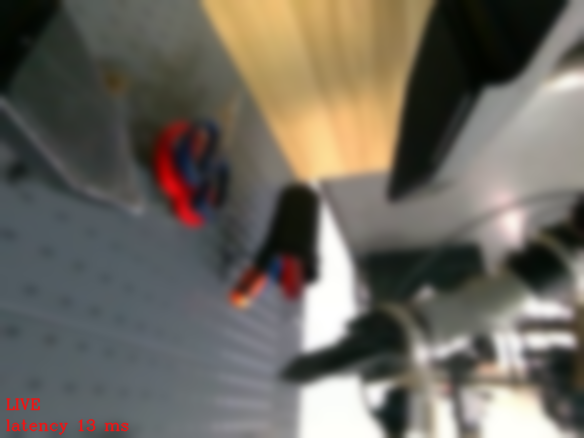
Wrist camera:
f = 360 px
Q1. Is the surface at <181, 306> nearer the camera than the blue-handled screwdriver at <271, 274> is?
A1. Yes.

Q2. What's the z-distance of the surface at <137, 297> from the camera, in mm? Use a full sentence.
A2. From the lens, the surface at <137, 297> is about 284 mm away.

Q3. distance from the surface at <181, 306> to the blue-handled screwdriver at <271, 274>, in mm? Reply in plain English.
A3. Straight-line distance, the surface at <181, 306> to the blue-handled screwdriver at <271, 274>: 108 mm.

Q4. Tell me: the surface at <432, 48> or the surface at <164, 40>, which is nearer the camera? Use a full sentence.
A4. Between the surface at <164, 40> and the surface at <432, 48>, the nearer to the camera turns out to be the surface at <432, 48>.

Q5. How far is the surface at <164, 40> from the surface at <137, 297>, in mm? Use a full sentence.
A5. The surface at <164, 40> and the surface at <137, 297> sit about 250 mm from each other.

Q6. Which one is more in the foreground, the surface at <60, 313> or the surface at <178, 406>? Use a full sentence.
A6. Comparing the surface at <60, 313> and the surface at <178, 406>, the smaller distance from the camera belongs to the surface at <60, 313>.

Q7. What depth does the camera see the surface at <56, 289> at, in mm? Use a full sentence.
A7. The estimated depth of the surface at <56, 289> from the camera is 221 mm.

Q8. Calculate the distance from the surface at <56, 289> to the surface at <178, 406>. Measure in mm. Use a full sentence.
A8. In the real scene, the surface at <56, 289> and the surface at <178, 406> are separated by 157 mm, point to point.

